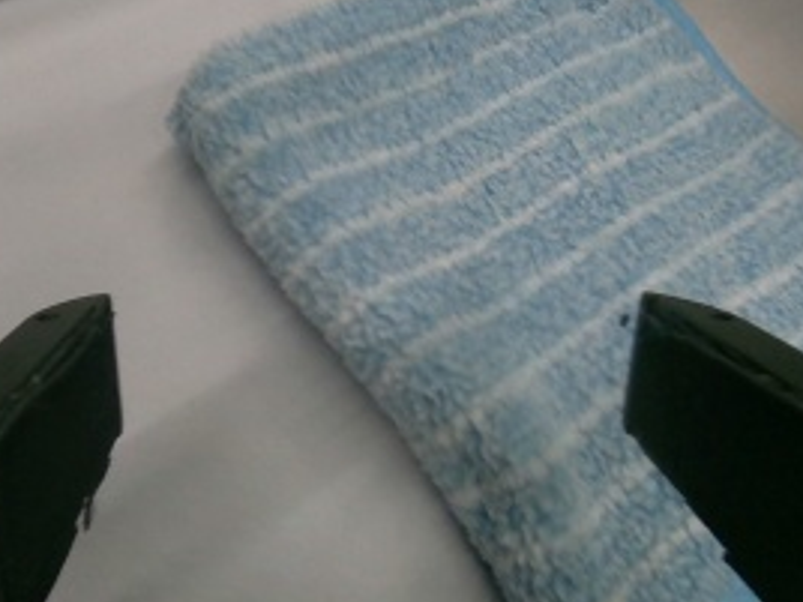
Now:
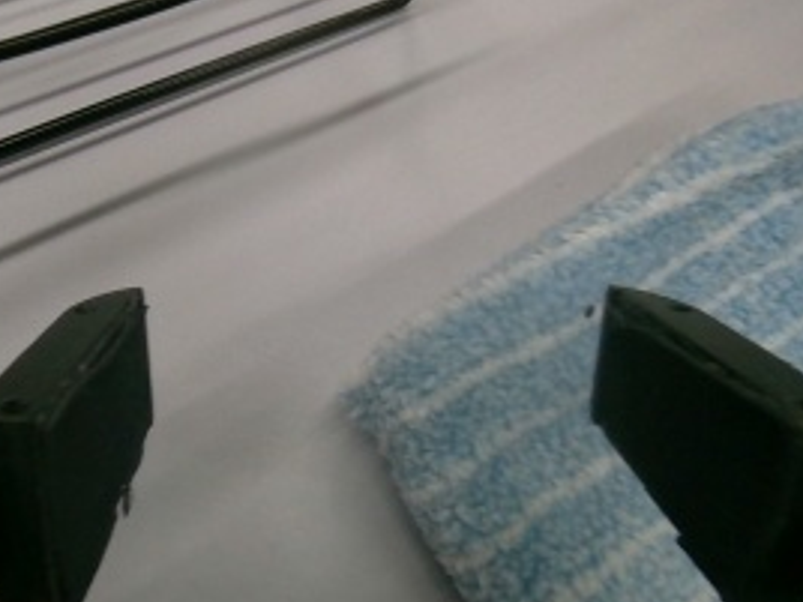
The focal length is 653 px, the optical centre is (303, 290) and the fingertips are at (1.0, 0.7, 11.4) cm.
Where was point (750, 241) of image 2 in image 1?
[520, 10]
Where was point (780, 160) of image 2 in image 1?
out of view
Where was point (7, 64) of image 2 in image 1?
out of view
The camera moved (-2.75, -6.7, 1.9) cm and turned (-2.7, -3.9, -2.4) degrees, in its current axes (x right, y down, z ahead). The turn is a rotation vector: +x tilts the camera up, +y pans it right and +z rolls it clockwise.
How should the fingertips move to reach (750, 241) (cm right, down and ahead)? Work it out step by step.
Match in image 1: (520, 10)
Lens distortion: small
With the camera's turn undone = (520, 10) rotated by (2.7, 3.9, 2.4) degrees = (589, -24)
Shift in y = -24 - 241 = -265 px
Pixels from centre = -24 - 290 = -314 px
Depth = (focal length * move down - pixels from centre * move ahead) / shift = (653 * (-6.7) - (-314) * 1.9) / (-265) = (-4375.1 - (-596.6)) / (-265) = -3778.5 / (-265) = 14.3 cm
Right of the camera = (x - centre x) * depth / focal length = (750 - 303) * 14.3 / 653 = 9.8 cm
Down from the camera = (y - centre y) * depth / focal length = (241 - 290) * 14.3 / 653 = -1.1 cm
From the fingertips = (right, down, depth) - fingertips = (9.8, -1.1, 14.3) - (1.0, 0.7, 11.4) = (8.8, -1.8, 2.9) cm
Would closing now pinch that exact spot? no
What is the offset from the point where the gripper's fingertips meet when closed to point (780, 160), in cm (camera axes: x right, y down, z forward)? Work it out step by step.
Match in image 1: out of view, so can't triangulate
Depth by eye ~ 14.6 cm
Right of the camera ~ 10.8 cm
Down from the camera ~ -3.0 cm
From the fingertips = (right, down, depth) - fingertips = (10.8, -3.0, 14.6) - (1.0, 0.7, 11.4) = (9.8, -3.7, 3.2) cm
Would closing now pinch that exact spot? no
